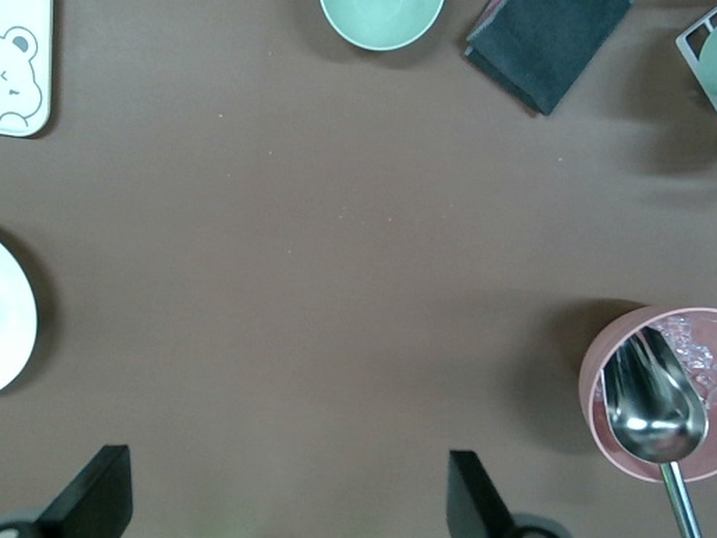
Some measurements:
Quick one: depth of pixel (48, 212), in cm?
Pixel (48, 212) sits about 58.3 cm away.
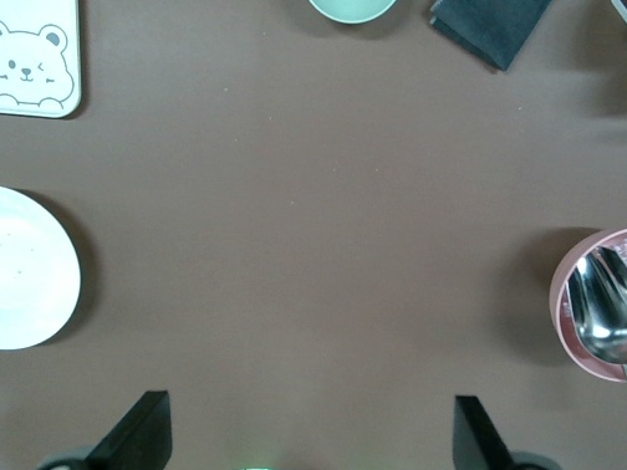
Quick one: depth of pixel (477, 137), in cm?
Pixel (477, 137) sits about 60.2 cm away.
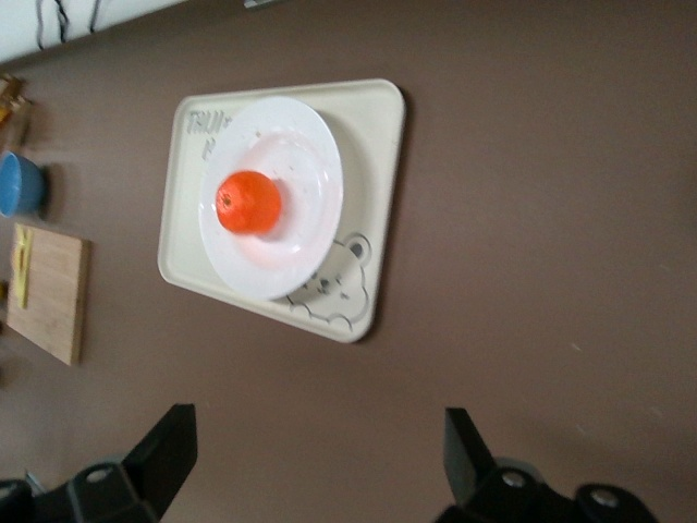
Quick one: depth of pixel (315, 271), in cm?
Pixel (315, 271) sits about 46.5 cm away.
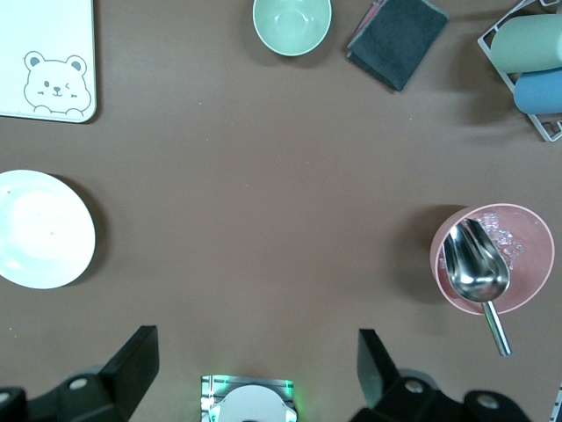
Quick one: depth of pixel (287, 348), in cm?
Pixel (287, 348) sits about 70.3 cm away.
